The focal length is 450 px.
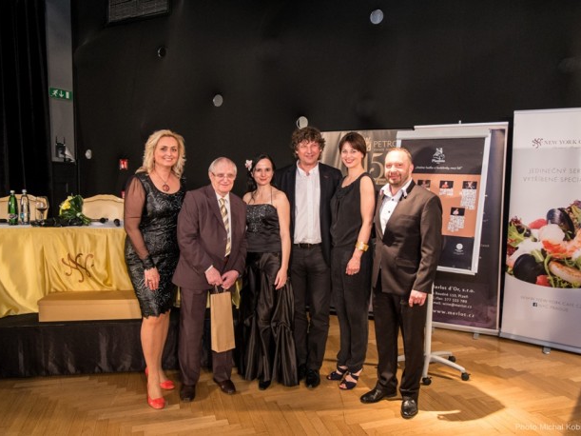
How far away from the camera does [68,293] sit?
318cm

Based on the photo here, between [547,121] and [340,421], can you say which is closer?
[340,421]

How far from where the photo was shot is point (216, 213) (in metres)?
2.63

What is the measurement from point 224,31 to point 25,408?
173 inches

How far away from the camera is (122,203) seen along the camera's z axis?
4.61 metres

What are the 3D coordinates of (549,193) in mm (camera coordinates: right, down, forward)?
(2092, -196, 3578)

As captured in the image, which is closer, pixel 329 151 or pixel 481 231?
pixel 481 231

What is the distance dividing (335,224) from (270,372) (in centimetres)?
106

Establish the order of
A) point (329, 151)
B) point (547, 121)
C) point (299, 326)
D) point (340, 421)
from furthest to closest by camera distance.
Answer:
point (329, 151)
point (547, 121)
point (299, 326)
point (340, 421)

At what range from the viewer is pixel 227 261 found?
2750mm

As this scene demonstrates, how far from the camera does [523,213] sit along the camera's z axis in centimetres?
371

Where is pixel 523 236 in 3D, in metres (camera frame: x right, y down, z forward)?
(1.96, 0.16, 3.72)

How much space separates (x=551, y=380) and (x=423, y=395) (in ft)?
3.26

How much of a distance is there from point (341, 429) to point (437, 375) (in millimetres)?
1070

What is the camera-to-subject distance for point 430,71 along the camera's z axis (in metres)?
4.34

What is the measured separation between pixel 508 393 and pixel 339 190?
67.4 inches

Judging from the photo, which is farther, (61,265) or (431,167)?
(431,167)

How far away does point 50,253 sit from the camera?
316cm

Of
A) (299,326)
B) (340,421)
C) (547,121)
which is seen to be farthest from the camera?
(547,121)

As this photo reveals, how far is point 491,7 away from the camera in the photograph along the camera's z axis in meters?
4.05

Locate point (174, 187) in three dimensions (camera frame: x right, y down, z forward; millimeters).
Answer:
(-699, -186, 2709)

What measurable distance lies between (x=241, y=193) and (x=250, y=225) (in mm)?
2744

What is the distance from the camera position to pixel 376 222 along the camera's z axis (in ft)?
8.58
